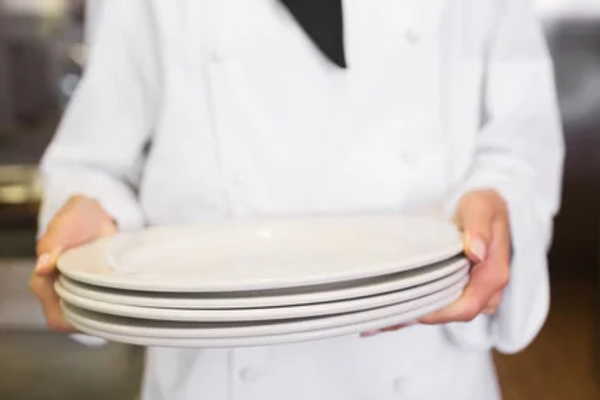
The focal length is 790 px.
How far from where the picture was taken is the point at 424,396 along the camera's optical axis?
73cm

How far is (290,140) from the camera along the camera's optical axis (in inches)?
28.3

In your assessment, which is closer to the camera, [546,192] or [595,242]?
[546,192]

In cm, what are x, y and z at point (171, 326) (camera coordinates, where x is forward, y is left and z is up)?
(51, 8, -8)

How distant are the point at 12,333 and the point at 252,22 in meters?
0.70

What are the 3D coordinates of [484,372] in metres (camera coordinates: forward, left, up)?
(0.76, -0.18, -0.17)

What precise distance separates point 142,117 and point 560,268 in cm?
355

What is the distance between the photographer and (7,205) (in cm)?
150

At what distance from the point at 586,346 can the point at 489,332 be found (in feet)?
8.25

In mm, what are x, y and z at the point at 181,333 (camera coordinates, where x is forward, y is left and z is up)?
(502, 75, -84)

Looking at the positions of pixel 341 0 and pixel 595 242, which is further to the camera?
pixel 595 242

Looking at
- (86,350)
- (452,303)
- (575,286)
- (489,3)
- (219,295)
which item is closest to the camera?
(219,295)

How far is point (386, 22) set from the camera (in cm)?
70

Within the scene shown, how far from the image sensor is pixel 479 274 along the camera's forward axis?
2.02 ft

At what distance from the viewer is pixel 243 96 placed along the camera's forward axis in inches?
28.1

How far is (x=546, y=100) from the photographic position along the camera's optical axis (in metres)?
0.73

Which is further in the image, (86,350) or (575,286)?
(575,286)

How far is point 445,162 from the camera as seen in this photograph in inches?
29.1

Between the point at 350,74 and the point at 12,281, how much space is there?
2.47 feet

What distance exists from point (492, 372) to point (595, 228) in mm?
3419

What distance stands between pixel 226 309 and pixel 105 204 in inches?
11.0

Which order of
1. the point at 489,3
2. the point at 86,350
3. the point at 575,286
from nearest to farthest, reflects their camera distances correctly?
the point at 489,3 → the point at 86,350 → the point at 575,286

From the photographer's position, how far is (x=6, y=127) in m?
2.40
